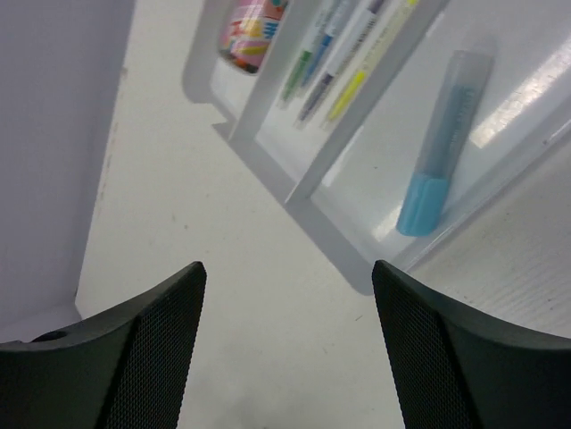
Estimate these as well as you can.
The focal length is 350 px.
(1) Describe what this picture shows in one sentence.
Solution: Two black gripper fingers are in front of a pale divided tray on a light surface, with thin pens, a clear and blue-green tube-shaped item and a colourful patterned object in its compartments.
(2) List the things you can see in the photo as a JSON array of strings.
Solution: ["divided tray", "thin pens", "clear and blue-green tube-shaped item", "colourful patterned object", "black gripper fingers", "light surface"]
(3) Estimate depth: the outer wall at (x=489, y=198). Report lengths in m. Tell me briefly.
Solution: Estimated at 0.220 m.
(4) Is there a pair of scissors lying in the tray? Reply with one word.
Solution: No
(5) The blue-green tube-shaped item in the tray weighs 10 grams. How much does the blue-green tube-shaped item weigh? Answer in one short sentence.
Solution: It weighs 10 grams.
